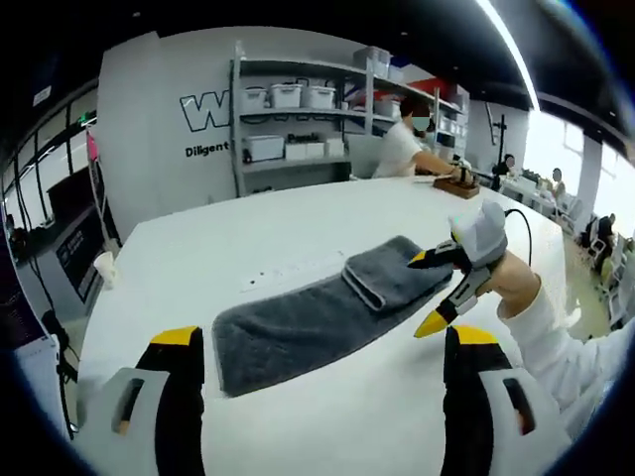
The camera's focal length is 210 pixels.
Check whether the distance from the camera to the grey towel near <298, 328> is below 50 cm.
Yes

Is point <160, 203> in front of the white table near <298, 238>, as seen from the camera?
No

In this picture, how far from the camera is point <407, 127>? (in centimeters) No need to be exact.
I'd estimate 131 cm.

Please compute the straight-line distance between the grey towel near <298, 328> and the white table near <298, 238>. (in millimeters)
Roughly 320 mm.

